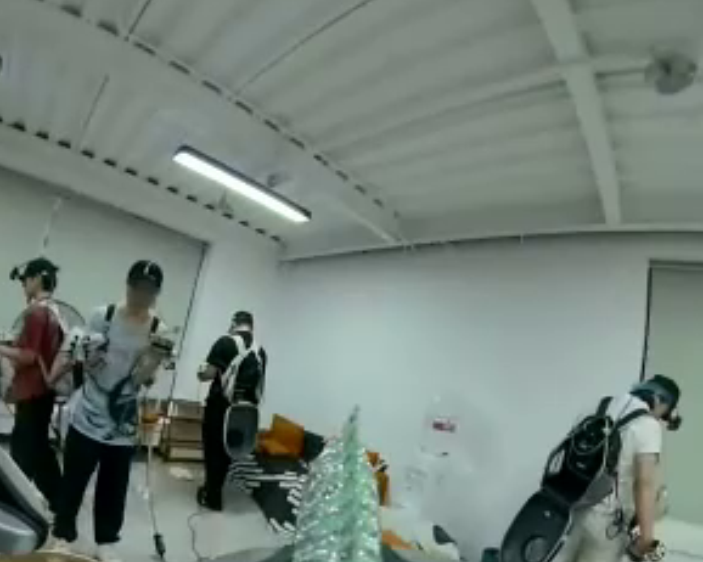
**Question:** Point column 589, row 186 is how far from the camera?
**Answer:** 238 centimeters

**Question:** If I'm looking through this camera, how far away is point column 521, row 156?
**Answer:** 235 centimeters

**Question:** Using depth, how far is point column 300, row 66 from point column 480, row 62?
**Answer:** 96 centimeters

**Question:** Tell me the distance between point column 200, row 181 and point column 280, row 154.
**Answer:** 139 centimeters

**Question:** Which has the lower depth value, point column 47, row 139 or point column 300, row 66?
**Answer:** point column 300, row 66

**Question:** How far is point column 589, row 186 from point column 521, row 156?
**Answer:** 56 centimeters

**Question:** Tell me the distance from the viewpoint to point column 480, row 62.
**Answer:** 174 centimeters

